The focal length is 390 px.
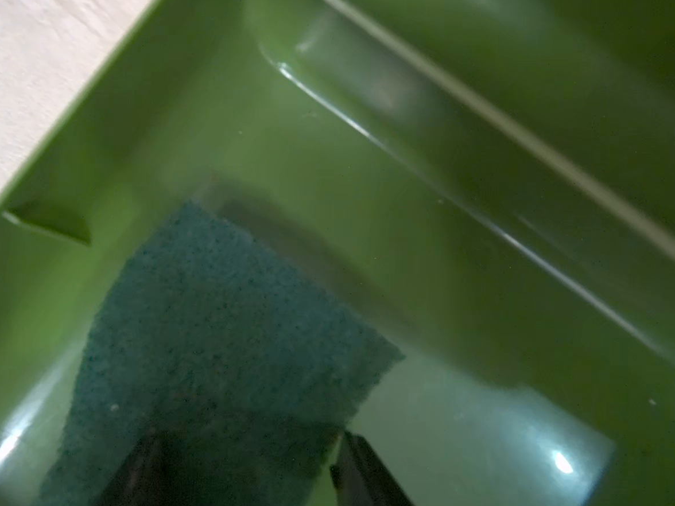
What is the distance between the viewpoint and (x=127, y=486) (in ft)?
0.224

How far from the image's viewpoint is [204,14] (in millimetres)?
92

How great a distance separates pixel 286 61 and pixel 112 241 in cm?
7.6

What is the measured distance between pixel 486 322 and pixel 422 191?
0.138ft

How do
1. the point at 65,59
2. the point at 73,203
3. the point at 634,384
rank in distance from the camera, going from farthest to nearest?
the point at 634,384
the point at 65,59
the point at 73,203

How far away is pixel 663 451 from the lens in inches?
5.46

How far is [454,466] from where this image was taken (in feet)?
0.408

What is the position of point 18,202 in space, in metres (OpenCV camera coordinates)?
(-0.065, -0.010, 0.067)

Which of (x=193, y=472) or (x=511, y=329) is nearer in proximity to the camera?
(x=193, y=472)

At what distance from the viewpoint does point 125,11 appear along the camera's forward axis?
123 mm

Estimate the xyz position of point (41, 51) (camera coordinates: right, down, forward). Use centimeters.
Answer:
(-10.2, -6.5, 11.4)

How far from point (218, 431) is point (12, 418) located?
0.064 metres

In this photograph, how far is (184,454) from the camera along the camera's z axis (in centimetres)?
9.2

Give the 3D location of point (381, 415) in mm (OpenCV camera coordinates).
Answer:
(11, 45, 121)

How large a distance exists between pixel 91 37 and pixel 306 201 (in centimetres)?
9.3

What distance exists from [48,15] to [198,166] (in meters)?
0.076

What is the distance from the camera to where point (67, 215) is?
3.30 inches

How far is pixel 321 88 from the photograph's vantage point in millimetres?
126

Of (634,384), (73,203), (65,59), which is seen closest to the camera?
(73,203)

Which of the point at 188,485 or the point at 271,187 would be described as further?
the point at 271,187

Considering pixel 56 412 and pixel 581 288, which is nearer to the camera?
pixel 56 412

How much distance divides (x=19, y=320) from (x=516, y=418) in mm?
145

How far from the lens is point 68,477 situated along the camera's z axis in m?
0.086
